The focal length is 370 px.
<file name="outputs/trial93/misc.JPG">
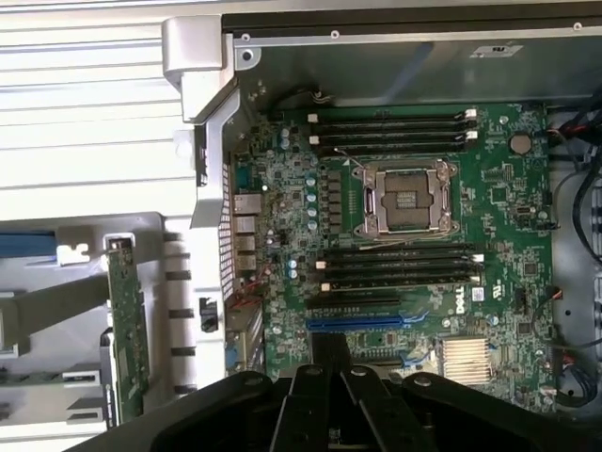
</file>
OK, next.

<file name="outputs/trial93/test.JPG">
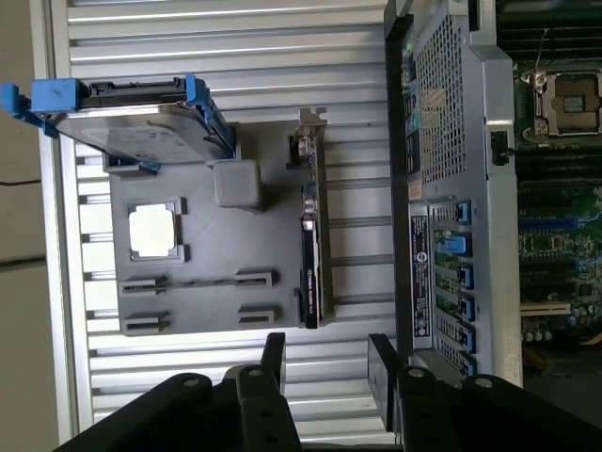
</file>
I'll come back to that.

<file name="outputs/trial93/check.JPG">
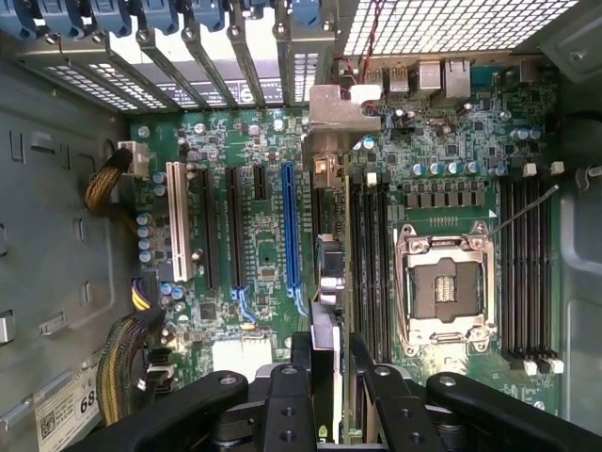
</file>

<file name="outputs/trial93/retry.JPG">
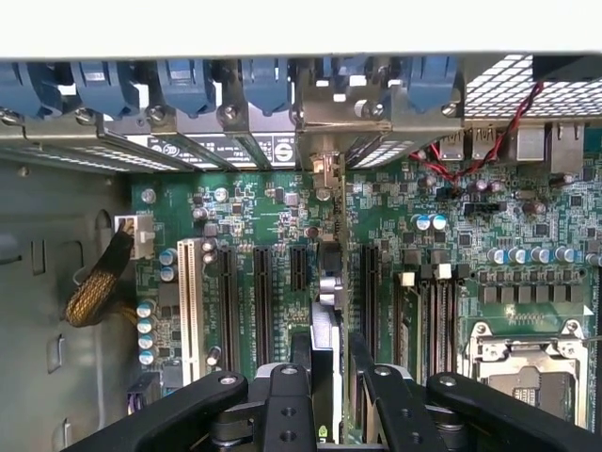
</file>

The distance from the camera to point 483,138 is 19.6 centimeters.
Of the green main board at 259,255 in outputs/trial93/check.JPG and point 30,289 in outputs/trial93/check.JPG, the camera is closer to point 30,289 in outputs/trial93/check.JPG.
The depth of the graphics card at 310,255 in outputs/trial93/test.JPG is 30.0 centimeters.
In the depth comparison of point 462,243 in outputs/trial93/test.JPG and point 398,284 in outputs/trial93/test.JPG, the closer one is point 462,243 in outputs/trial93/test.JPG.
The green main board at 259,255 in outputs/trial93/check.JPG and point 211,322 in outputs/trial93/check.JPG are 6.3 centimeters apart.
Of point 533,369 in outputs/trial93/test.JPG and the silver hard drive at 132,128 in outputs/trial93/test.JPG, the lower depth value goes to the silver hard drive at 132,128 in outputs/trial93/test.JPG.
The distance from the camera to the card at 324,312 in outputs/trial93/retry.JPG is 16.1 centimeters.
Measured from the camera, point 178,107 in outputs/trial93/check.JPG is 26.3 centimeters away.
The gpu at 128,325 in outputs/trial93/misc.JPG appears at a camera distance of 32.0 centimeters.
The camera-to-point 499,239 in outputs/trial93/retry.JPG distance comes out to 21.6 centimeters.
